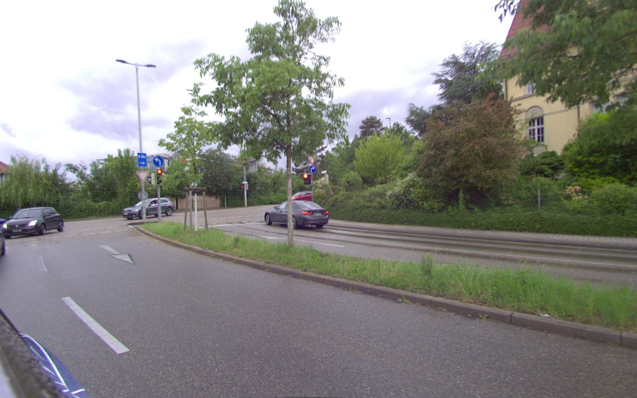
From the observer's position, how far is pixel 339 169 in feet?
254

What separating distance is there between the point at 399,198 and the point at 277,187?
40929 millimetres

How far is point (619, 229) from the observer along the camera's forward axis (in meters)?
11.5

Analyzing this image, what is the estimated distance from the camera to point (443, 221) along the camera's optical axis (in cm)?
1567

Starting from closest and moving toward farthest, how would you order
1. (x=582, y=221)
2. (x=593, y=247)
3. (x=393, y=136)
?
(x=593, y=247) < (x=582, y=221) < (x=393, y=136)

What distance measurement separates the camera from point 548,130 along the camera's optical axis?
69.6ft

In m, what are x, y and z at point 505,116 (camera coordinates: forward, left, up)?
(14.67, -8.49, 3.52)

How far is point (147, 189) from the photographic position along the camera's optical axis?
135 feet

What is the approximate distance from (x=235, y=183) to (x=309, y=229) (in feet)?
105

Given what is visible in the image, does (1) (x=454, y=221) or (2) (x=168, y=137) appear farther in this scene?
(1) (x=454, y=221)

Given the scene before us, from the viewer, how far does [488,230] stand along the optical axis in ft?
46.6

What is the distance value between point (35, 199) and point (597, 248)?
47.2 m

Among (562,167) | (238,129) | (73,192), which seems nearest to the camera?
(238,129)

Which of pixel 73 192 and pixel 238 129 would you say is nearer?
pixel 238 129

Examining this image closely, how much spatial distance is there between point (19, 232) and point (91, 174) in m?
29.6

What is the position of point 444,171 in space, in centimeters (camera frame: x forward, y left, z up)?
(1518, -599, 115)

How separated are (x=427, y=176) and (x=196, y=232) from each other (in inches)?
447

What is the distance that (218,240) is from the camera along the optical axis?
10.3 metres

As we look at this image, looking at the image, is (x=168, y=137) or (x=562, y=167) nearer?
(x=168, y=137)

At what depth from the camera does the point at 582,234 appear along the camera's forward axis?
39.7 ft

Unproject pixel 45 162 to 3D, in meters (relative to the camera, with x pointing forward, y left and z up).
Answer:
(38.40, 31.04, 4.06)

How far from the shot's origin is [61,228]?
2016cm

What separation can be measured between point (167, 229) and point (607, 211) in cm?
1746
